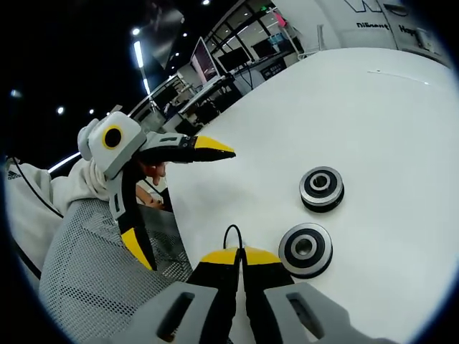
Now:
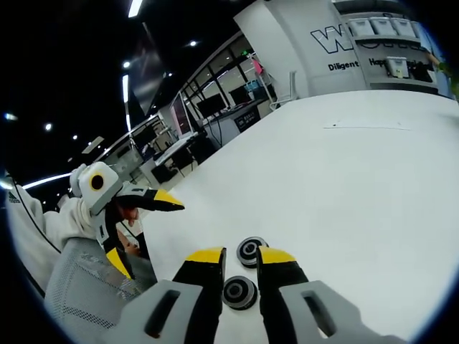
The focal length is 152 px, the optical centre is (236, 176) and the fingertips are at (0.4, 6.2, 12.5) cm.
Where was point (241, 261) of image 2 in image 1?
[306, 201]
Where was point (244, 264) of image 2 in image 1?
[311, 205]
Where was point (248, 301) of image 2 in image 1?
[326, 261]
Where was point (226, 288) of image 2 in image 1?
[290, 245]
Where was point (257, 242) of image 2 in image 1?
[328, 173]
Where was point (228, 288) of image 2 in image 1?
[292, 244]
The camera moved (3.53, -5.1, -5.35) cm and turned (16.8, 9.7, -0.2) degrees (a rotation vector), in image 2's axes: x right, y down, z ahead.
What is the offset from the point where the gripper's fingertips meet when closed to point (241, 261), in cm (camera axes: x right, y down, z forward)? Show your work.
Same point in image 1: (306, 201)
Lens distortion: too large to triangulate
Depth by eye ≈ 17.1 cm
Right of the camera ≈ 0.6 cm
Down from the camera ≈ 10.7 cm
Offset = (right, down, depth) − fingertips = (0.6, 10.7, 17.1) − (0.4, 6.2, 12.5) = (0.2, 4.5, 4.6) cm
Between the fingers? no
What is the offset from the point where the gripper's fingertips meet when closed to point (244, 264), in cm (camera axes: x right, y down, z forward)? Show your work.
Same point in image 1: (311, 205)
Lens distortion: too large to triangulate
Depth by eye ≈ 17.0 cm
Right of the camera ≈ 1.0 cm
Down from the camera ≈ 11.1 cm
Offset = (right, down, depth) − fingertips = (1.0, 11.1, 17.0) − (0.4, 6.2, 12.5) = (0.6, 4.9, 4.5) cm
Between the fingers? no
